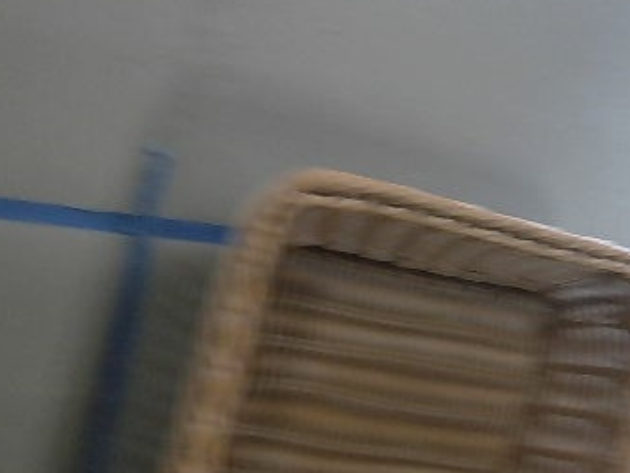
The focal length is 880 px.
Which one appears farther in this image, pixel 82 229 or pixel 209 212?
pixel 209 212

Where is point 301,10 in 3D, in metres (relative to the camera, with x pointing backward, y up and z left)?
(-0.448, 0.116, 0.007)

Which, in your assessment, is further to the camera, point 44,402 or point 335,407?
point 335,407

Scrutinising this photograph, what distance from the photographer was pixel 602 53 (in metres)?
0.53

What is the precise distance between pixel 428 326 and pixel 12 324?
215mm

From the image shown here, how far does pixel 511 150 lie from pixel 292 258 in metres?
0.15

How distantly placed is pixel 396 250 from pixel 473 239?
4.2 centimetres

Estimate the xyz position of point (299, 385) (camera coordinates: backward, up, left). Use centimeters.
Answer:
(-45.4, -7.6, 0.8)

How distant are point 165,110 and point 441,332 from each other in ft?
0.63

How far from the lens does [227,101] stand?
43.5 cm

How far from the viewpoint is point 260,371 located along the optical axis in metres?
0.44

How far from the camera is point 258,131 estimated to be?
0.44m

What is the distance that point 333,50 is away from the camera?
1.503ft

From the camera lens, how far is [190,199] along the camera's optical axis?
42.9 cm

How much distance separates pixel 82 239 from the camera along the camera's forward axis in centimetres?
40.6

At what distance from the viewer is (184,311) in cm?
42.7

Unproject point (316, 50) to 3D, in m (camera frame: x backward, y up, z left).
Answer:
(-0.454, 0.097, -0.001)

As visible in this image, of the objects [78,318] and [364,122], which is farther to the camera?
[364,122]

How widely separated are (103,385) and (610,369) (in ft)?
0.87

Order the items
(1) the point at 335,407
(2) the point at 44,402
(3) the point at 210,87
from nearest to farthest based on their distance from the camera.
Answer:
(2) the point at 44,402
(3) the point at 210,87
(1) the point at 335,407

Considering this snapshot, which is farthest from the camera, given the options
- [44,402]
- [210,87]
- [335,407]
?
[335,407]

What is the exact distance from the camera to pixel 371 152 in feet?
1.55

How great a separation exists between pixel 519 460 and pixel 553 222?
0.463 ft
